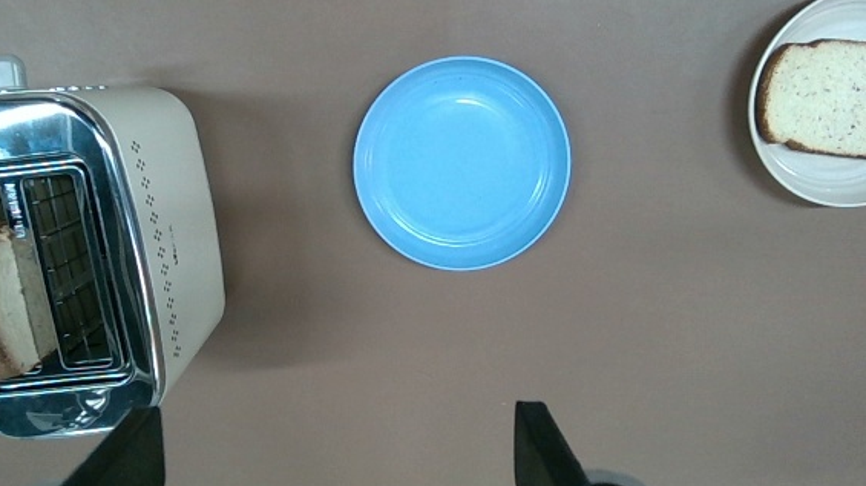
Say someone nudges the toaster straight away from the middle of the picture. Would it slide right or left?
Answer: left
If the toaster were pushed directly away from the centre of the photo, which way would it move in the image, right or left?
Answer: left
